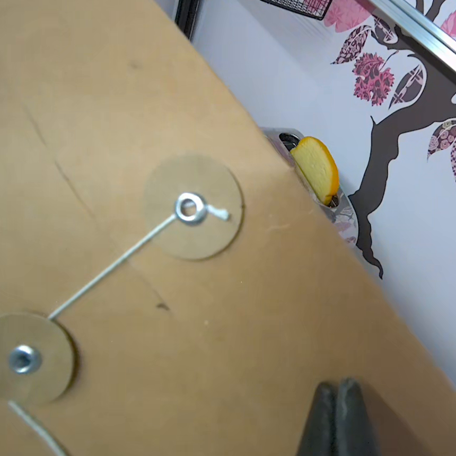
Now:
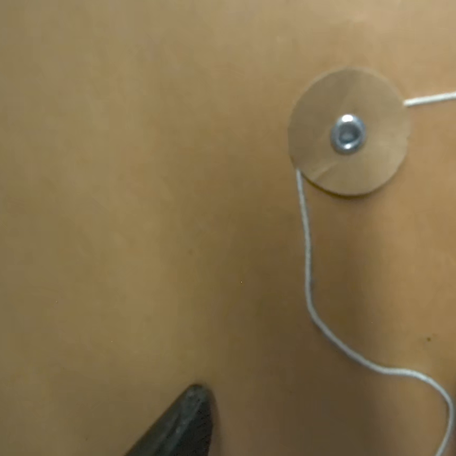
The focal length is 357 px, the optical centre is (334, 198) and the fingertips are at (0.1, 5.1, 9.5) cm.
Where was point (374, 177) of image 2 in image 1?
[62, 377]
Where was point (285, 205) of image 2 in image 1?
[21, 429]
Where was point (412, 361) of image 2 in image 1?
out of view
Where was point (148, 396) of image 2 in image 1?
out of view
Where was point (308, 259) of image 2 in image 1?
out of view
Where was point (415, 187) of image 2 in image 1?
[102, 364]
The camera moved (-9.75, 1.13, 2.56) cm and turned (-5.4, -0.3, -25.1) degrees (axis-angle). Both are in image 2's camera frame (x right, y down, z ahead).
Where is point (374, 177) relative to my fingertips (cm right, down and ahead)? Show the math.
Same point in image 1: (62, 377)
Lens distortion: small
With the camera's turn undone = (62, 377) rotated by (5.4, 0.3, 25.1) degrees = (30, 212)
Shift in x = 30 − 374 = -344 px
Pixels from centre = 30 − 334 = -304 px
Depth = (focal length × move right − pixels from centre × move ahead) ÷ shift = (357 × (-9.75) − (-304) × 2.56) ÷ (-344) = (-3480.75 − (-778.24)) ÷ (-344) = -2702.51 ÷ (-344) = 7.9 cm
Right of the camera = (x − centre x) × depth ÷ focal length = (374 − 334) × 7.9 ÷ 357 = 0.9 cm
Down from the camera = (y − centre y) × depth ÷ focal length = (177 − 198) × 7.9 ÷ 357 = -0.5 cm
Offset = (right, down, depth) − fingertips = (0.9, -0.5, 7.9) − (0.1, 5.1, 9.5) = (0.8, -5.6, -1.6) cm
Between the fingers? no
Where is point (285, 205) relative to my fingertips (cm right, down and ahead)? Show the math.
Same point in image 1: (21, 429)
Lens distortion: small
With the camera's turn undone = (21, 429) rotated by (5.4, 0.3, 25.1) degrees = (-23, 240)
Shift in x = -23 − 285 = -308 px
Pixels from centre = -23 − 334 = -357 px
Depth = (focal length × move right − pixels from centre × move ahead) ÷ shift = (357 × (-9.75) − (-357) × 2.56) ÷ (-308) = (-3480.75 − (-913.92)) ÷ (-308) = -2566.83 ÷ (-308) = 8.3 cm
Right of the camera = (x − centre x) × depth ÷ focal length = (285 − 334) × 8.3 ÷ 357 = -1.1 cm
Down from the camera = (y − centre y) × depth ÷ focal length = (205 − 198) × 8.3 ÷ 357 = 0.2 cm
Offset = (right, down, depth) − fingertips = (-1.1, 0.2, 8.3) − (0.1, 5.1, 9.5) = (-1.2, -4.9, -1.2) cm
Between the fingers? no
